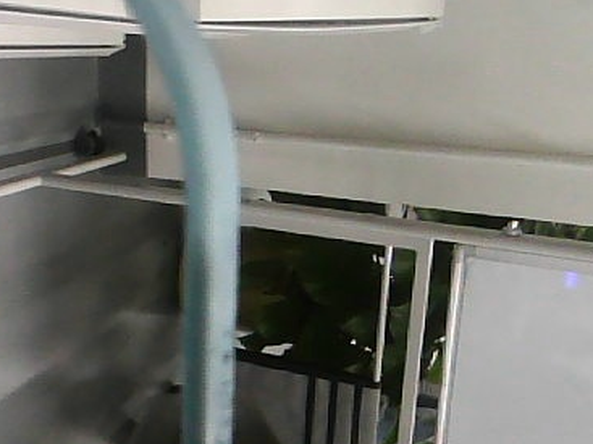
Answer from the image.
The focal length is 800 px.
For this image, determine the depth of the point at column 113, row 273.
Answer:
roughly 5.7 feet
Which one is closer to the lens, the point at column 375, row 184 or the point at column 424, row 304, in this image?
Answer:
the point at column 424, row 304
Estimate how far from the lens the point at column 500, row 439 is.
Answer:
roughly 4.0 feet
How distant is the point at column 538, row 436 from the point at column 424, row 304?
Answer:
roughly 0.8 feet
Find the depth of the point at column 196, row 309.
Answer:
roughly 0.3 feet
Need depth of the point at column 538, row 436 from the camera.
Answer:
roughly 4.0 feet
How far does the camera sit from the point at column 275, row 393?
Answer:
roughly 4.3 feet
